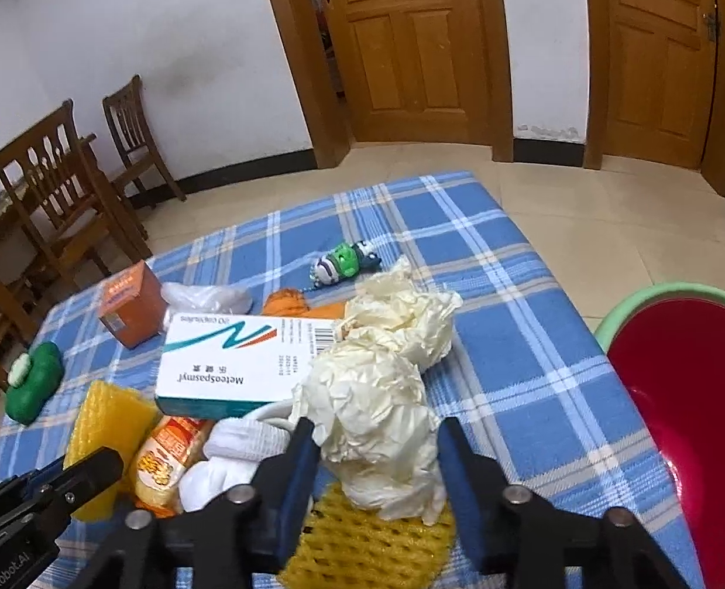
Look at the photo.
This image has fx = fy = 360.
Kindly provide the distance between the spot at pixel (615, 108) and the spot at pixel (492, 121). Report lengths in millimetres. Answer in JSON. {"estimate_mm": 715}
Kindly provide the distance between the spot at pixel (467, 202) and the spot at pixel (428, 466). Report lengths in millimetres. Answer in JSON. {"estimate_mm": 239}
Kindly provide the distance between the spot at pixel (562, 319) and the spot at pixel (614, 298). Report lengths in millimetres. Answer in JSON. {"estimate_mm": 904}
What distance separates the spot at pixel (615, 108) from the camera, in millimetres? Answer in JSON. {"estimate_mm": 1305}
quick q: the spot at pixel (428, 466) farther from cam than the spot at pixel (492, 121)? Answer in JSON. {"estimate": false}
Is the spot at pixel (614, 298) further away from the camera than the spot at pixel (467, 202)? Answer in JSON. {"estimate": true}
How much distance separates the camera from the spot at pixel (123, 288), in millimetres? Answer in JSON. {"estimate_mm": 241}
In this picture, how far from the camera is the spot at pixel (562, 319), in millimetres? Answer in JSON. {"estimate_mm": 185}
